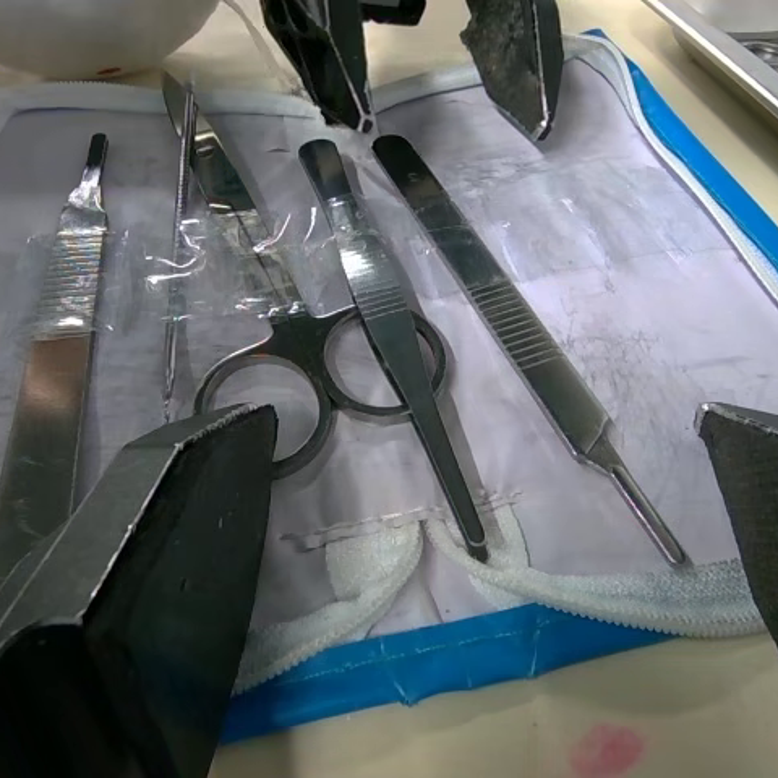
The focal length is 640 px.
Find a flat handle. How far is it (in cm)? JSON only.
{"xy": [54, 339], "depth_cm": 11.9}
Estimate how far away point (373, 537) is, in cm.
10.0
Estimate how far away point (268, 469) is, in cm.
9.4
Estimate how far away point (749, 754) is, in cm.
8.4
